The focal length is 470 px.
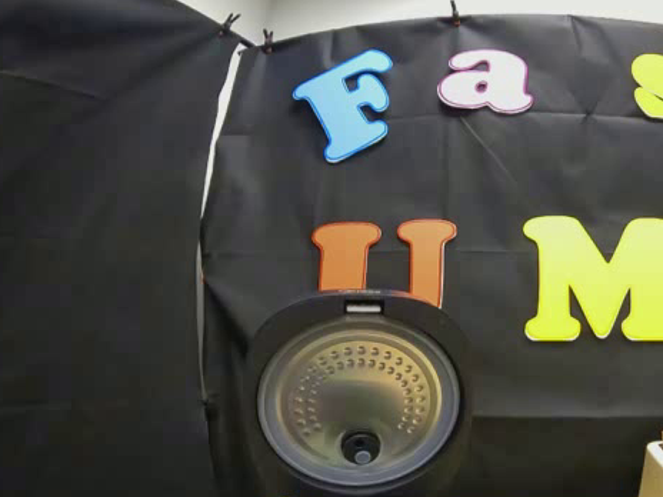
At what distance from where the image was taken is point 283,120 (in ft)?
3.72

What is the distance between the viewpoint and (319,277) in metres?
0.99

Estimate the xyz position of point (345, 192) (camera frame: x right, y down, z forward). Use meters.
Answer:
(0.027, -0.145, 1.026)

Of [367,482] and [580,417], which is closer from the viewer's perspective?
[367,482]

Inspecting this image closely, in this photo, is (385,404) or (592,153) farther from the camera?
(592,153)

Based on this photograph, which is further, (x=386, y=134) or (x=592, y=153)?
(x=386, y=134)

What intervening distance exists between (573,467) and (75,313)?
3.433ft

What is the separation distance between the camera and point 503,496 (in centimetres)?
71.2

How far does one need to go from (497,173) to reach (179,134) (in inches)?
29.26

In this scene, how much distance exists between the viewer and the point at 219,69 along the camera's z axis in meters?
1.15

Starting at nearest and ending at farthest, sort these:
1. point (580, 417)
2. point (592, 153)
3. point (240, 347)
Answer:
point (580, 417), point (592, 153), point (240, 347)

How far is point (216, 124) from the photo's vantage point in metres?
1.17

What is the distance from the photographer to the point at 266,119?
1.15 meters

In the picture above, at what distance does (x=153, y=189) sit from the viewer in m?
0.99

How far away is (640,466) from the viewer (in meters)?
0.62

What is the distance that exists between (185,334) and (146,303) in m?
0.13

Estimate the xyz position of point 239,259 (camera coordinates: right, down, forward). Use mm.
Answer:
(-214, 22, 1051)

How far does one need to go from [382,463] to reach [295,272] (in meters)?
0.64

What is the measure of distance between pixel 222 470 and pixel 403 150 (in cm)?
94.4

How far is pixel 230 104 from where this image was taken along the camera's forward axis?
1.18 metres

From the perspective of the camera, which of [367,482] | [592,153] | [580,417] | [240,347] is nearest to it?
[367,482]

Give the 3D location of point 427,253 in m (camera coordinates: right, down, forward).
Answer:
(0.194, 0.010, 0.914)

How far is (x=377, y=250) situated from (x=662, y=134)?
0.69m
